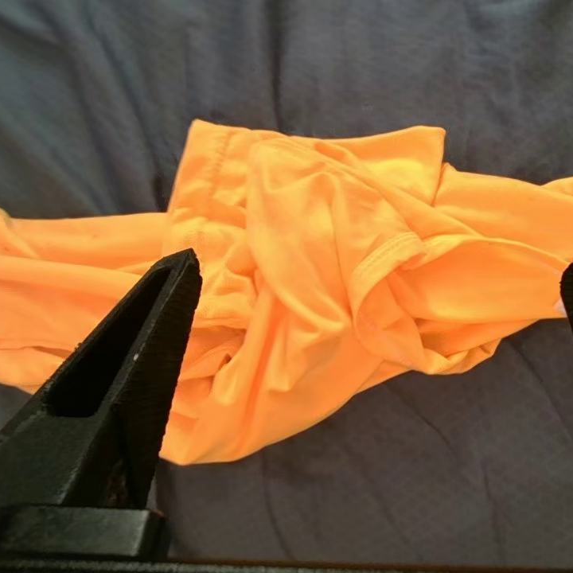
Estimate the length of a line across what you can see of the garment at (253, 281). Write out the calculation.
Physical span: about 19.7 cm
Edges: (253, 130), (253, 451)
Span in the image = 451 - 130 = 321 px
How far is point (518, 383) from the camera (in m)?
0.303
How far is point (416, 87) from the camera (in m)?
0.347
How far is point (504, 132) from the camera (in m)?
0.334
